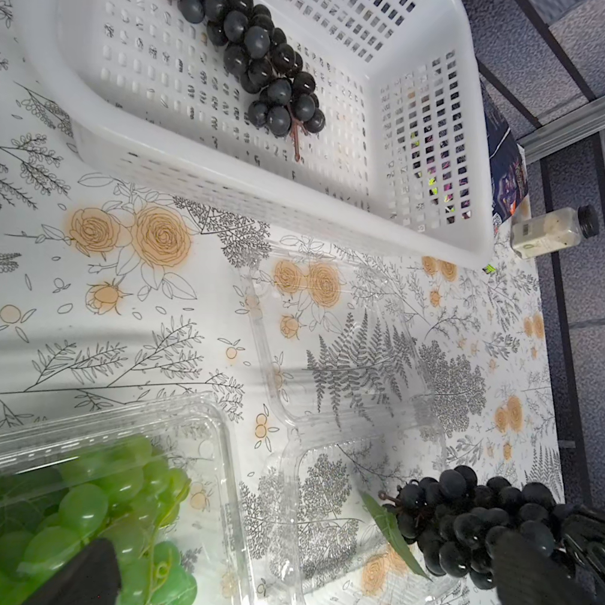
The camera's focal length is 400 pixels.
Prompt: How far do I need to slide sideways to line up with the white basket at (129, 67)? No need to be exact.
Response: Should be 116 millimeters to the left.

Prompt: Find: distance between gripper tips and the leaf at (372, 504). No need to be exact.
Response: About 266 millimeters.

Prompt: Tool tip moves 500 millimeters along its heading. Still short of the white basket afterwards? Reply YES or NO.
Response: NO

